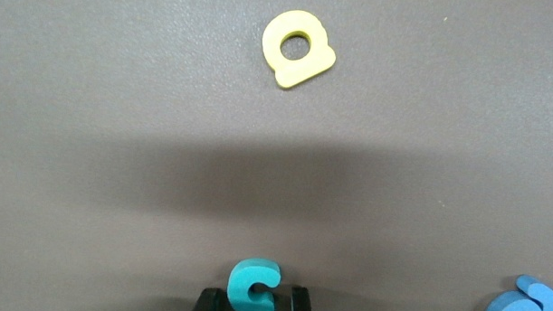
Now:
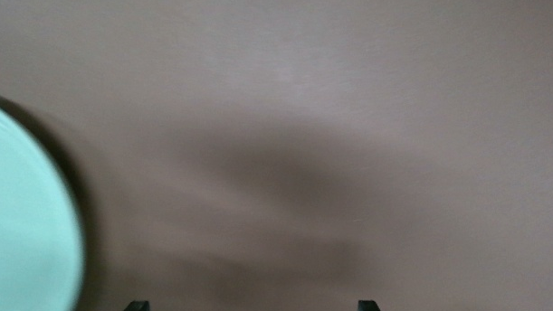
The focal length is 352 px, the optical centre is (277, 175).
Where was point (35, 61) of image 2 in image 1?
out of view
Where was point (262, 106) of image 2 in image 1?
out of view
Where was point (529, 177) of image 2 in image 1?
out of view
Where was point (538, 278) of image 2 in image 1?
out of view
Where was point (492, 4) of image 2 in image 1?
out of view
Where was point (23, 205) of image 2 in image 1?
out of view
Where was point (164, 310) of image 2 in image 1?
out of view
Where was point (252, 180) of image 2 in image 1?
out of view
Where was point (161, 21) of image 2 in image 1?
out of view
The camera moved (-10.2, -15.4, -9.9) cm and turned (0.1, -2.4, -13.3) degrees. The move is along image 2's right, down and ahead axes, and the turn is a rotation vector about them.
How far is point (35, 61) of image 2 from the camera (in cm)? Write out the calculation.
Match in image 1: out of view, so can't triangulate
Depth: about 21.5 cm
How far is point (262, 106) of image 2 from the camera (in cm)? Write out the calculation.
Match in image 1: out of view, so can't triangulate
Depth: about 21.5 cm
